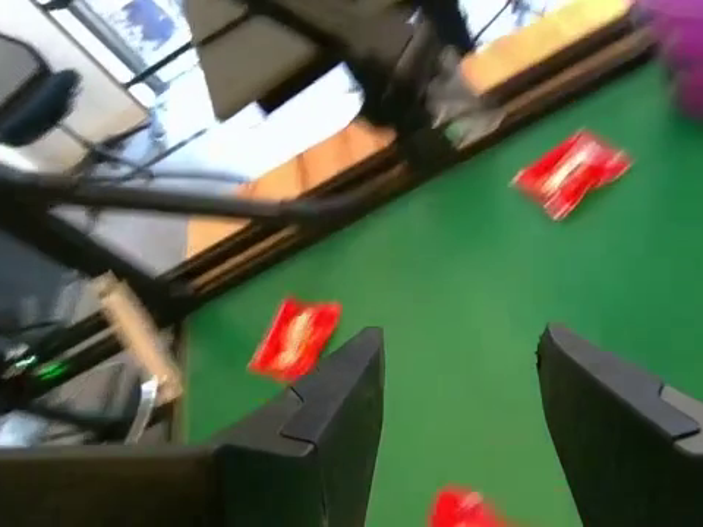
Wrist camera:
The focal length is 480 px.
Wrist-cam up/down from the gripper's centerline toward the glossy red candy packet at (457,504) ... down
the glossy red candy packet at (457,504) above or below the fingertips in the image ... below
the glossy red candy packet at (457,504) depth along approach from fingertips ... 0.161 m
